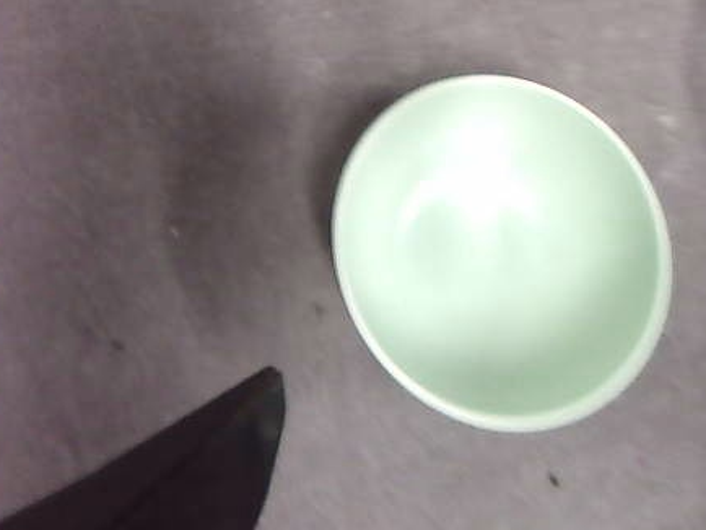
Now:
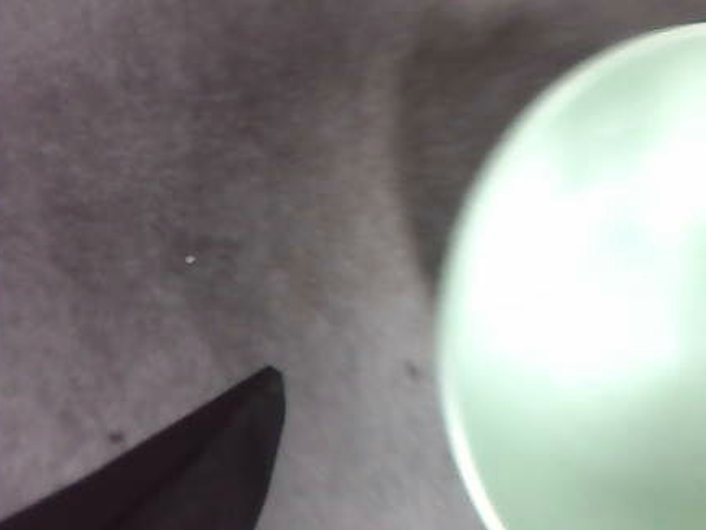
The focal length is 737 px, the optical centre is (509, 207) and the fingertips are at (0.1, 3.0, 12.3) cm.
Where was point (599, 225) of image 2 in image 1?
[430, 210]
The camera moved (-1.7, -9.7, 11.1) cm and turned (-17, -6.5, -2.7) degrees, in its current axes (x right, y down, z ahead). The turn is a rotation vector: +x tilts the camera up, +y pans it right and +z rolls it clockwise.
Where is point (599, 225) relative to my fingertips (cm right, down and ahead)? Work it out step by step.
Match in image 1: (430, 210)
Lens distortion: small
With the camera's turn undone = (430, 210) rotated by (17, 6.5, 2.7) degrees = (518, -16)
Disparity in y = -16 - 225 = -241 px
Pixels from centre = -16 - 207 = -223 px
Depth = (focal length * move down - pixels from centre * move ahead) / disparity = (737 * (-9.7) - (-223) * 11.1) / (-241) = (-7148.9 - (-2475.3)) / (-241) = -4673.6 / (-241) = 19.4 cm
Right of the camera = (x - centre x) * depth / focal length = (599 - 509) * 19.4 / 737 = 2.4 cm
Down from the camera = (y - centre y) * depth / focal length = (225 - 207) * 19.4 / 737 = 0.5 cm
From the fingertips = (right, down, depth) - fingertips = (2.4, 0.5, 19.4) - (0.1, 3.0, 12.3) = (2.3, -2.5, 7.1) cm
Between the fingers? no
